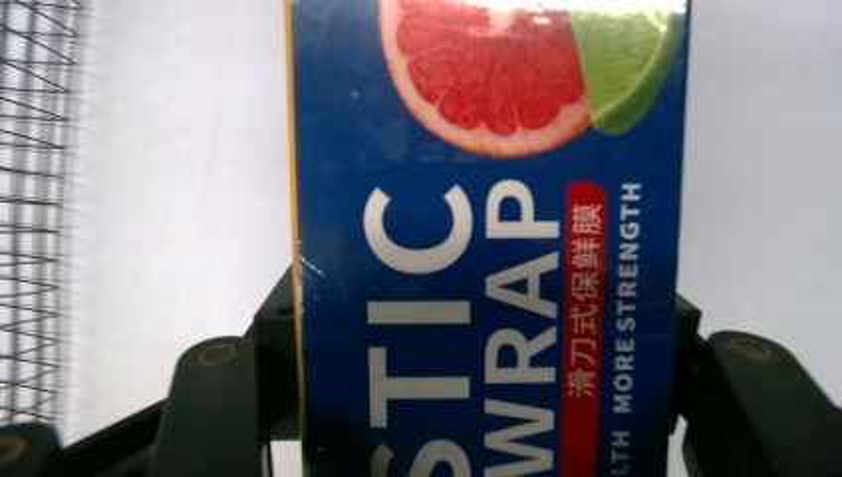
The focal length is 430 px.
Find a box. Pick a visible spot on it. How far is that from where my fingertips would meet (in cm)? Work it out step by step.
Where the fingertips would meet: pixel (454, 263), depth: about 11.2 cm
Box: pixel (487, 261), depth: about 5.2 cm
Forward = object depth - fingertip depth = 5.2 - 11.2 = -6.0 cm
Right of the fingertips: about -0.1 cm
Down from the fingertips: about -0.4 cm
Total distance = sqrt(forward^2 + right^2 + down^2) = sqrt((-6.0)^2 + (-0.1)^2 + (-0.4)^2) = 6.0 cm
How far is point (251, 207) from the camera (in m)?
0.202
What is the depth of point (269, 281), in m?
0.202
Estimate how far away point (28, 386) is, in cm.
21.2
